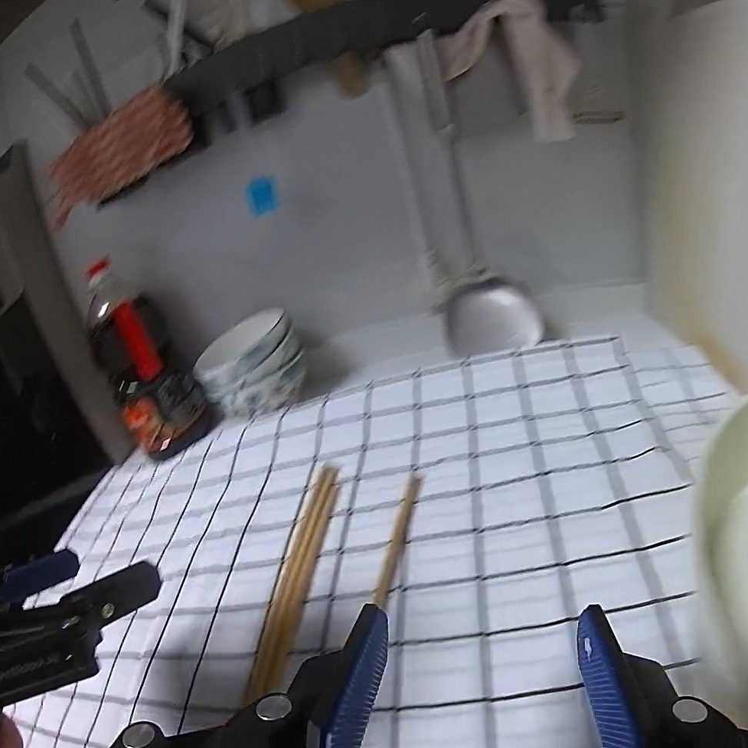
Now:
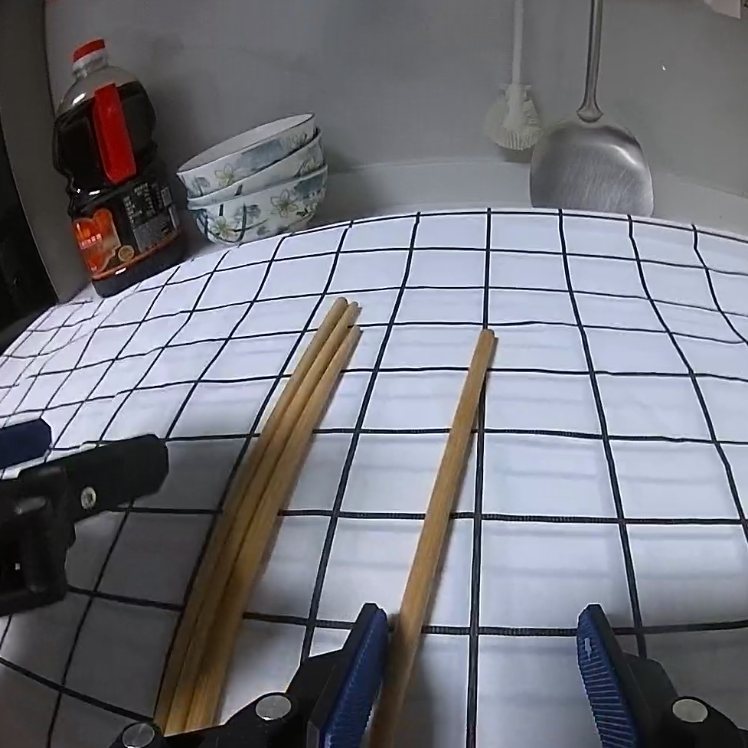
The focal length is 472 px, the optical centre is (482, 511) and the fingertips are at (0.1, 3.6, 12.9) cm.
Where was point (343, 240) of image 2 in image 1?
[322, 412]
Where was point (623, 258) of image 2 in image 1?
[515, 387]
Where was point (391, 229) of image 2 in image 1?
[354, 400]
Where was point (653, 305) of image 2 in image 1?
[533, 421]
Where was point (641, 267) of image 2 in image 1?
[528, 391]
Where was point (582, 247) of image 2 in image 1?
[484, 387]
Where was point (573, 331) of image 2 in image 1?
[472, 459]
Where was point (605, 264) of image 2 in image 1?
[501, 397]
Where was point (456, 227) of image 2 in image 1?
[397, 391]
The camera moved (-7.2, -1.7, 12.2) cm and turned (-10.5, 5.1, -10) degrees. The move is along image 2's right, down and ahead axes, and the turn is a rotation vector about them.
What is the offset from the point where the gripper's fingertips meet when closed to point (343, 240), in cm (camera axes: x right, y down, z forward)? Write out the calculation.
Same point in image 1: (322, 412)
Lens distortion: too large to triangulate
Depth by eye ≈ 26.1 cm
Right of the camera ≈ -9.0 cm
Down from the camera ≈ -17.7 cm
Offset = (right, down, depth) - fingertips = (-9.0, -17.7, 26.1) - (0.1, 3.6, 12.9) = (-9.1, -21.3, 13.2) cm
Between the fingers? no
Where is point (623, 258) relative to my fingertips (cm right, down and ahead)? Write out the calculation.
Same point in image 1: (515, 387)
Lens distortion: too large to triangulate
Depth by eye ≈ 25.7 cm
Right of the camera ≈ 8.9 cm
Down from the camera ≈ -15.9 cm
Offset = (right, down, depth) - fingertips = (8.9, -15.9, 25.7) - (0.1, 3.6, 12.9) = (8.8, -19.5, 12.8) cm
Between the fingers? no
